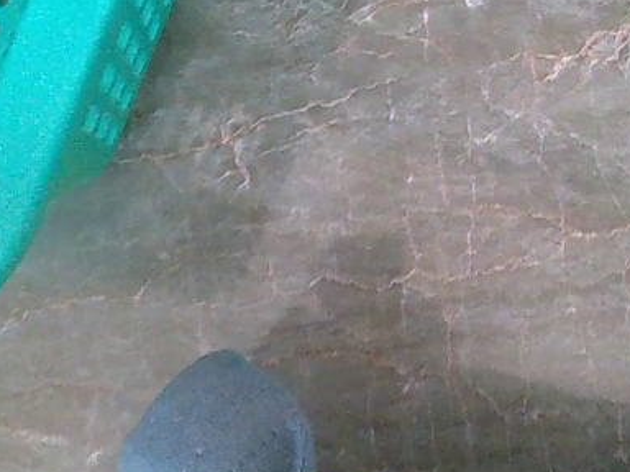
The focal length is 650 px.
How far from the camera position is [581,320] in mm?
190

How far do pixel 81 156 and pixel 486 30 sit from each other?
0.122m

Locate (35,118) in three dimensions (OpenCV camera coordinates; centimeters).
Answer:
(-4.1, -1.7, 9.4)

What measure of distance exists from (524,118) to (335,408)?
10.3 cm

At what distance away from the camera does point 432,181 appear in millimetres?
195

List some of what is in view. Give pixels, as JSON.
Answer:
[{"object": "slate-blue t-shirt", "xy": [215, 446]}]

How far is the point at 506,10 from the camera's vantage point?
0.197 metres

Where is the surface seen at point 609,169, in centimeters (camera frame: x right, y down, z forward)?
(8.6, -1.9, 19.2)

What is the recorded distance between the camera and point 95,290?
0.199 m

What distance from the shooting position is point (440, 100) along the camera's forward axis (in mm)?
196

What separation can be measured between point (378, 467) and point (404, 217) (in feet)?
0.249

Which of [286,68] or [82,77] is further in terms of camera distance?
[286,68]

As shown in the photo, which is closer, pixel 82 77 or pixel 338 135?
pixel 82 77

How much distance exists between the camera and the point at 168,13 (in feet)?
0.631

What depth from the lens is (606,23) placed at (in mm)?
195

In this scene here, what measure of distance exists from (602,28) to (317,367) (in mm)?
131

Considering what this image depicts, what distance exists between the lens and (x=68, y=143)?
97 mm

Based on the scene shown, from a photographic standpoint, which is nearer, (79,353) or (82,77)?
(82,77)
